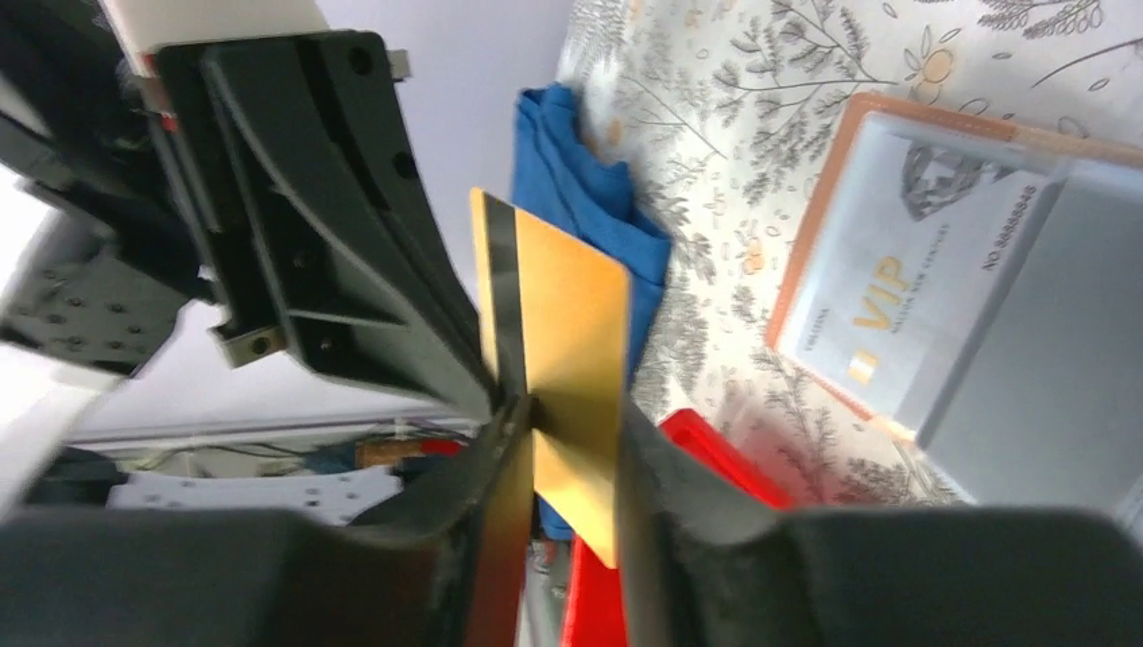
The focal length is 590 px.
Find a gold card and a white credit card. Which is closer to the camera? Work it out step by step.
Gold card: at (569, 286), depth ≈ 11.6 cm
White credit card: at (930, 205), depth ≈ 18.0 cm
Comparison: 11.6 < 18.0
Closer: gold card
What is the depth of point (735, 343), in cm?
29.7
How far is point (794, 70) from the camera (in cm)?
25.5
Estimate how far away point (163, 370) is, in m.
0.685
